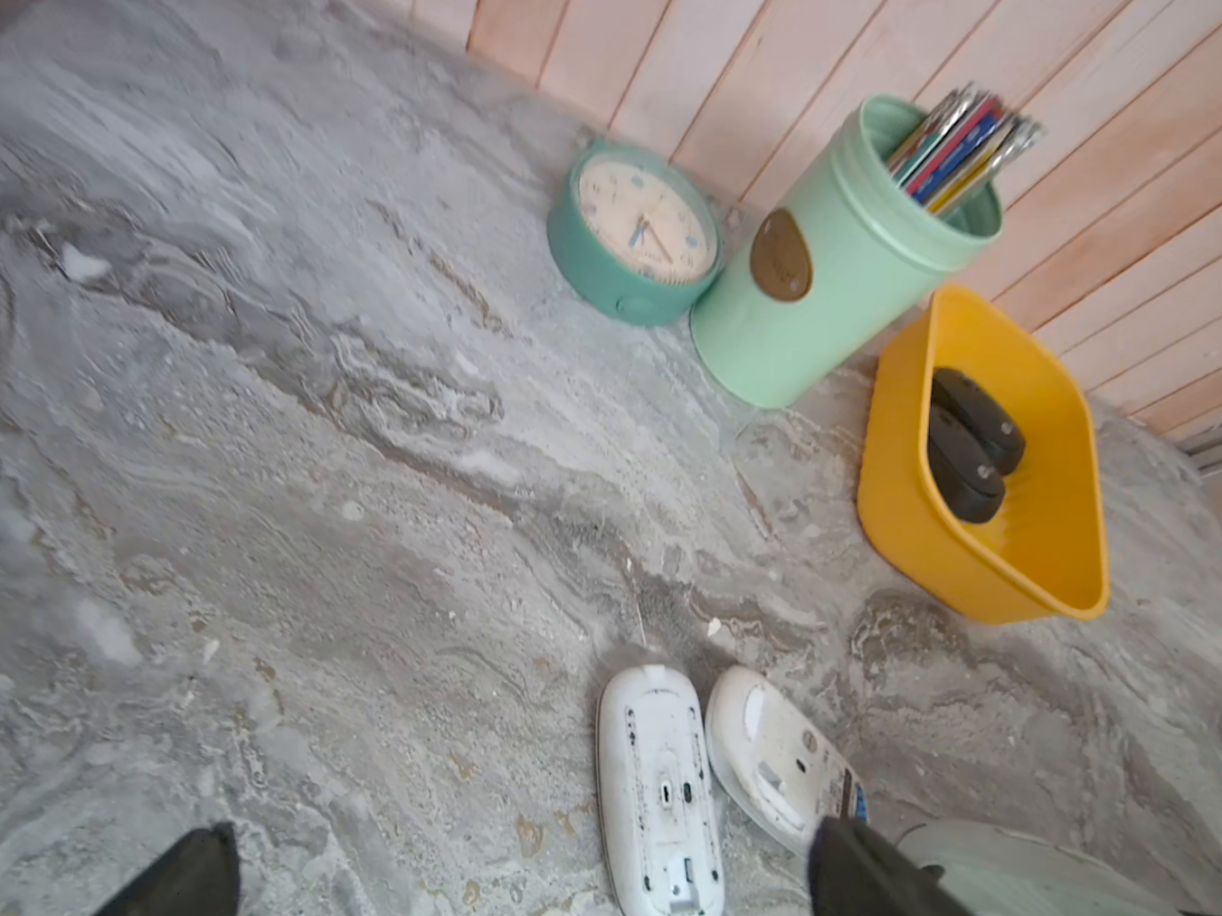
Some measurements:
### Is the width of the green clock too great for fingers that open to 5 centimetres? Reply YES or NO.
YES

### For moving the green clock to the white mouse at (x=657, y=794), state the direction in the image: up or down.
Down

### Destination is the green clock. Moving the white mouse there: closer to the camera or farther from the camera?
Farther

